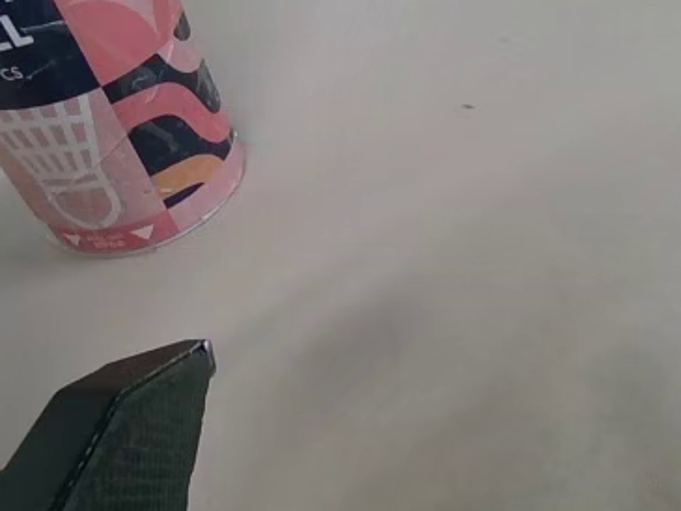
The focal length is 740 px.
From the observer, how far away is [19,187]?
0.726ft

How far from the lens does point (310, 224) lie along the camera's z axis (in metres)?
0.22

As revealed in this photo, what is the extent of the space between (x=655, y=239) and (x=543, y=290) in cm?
3.2

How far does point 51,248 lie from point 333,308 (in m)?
0.11

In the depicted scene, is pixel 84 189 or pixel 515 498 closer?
pixel 515 498

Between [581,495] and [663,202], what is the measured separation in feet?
0.29

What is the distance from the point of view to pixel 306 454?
157 millimetres

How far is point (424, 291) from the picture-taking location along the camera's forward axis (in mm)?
186

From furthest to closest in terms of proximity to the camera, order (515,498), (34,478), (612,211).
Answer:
(612,211), (515,498), (34,478)

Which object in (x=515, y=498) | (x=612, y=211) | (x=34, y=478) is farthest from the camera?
(x=612, y=211)

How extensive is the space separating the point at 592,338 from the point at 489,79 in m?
0.12

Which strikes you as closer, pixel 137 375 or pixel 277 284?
pixel 137 375

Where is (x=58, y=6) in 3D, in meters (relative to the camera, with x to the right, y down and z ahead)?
(-0.067, -0.060, 0.187)

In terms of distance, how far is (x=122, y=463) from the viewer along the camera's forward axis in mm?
73

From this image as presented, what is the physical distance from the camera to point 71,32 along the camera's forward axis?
0.627 ft

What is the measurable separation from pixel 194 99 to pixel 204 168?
0.069 feet

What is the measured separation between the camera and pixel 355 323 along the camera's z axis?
7.26 inches

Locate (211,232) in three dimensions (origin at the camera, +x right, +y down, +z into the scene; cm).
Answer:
(-4.0, -0.7, 23.5)

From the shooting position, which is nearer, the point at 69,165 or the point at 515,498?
the point at 515,498

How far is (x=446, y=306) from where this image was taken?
180 millimetres

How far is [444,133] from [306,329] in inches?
3.47

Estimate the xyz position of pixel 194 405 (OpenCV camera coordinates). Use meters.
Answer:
(-0.019, 0.020, 0.099)

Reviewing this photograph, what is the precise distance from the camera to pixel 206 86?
0.23m
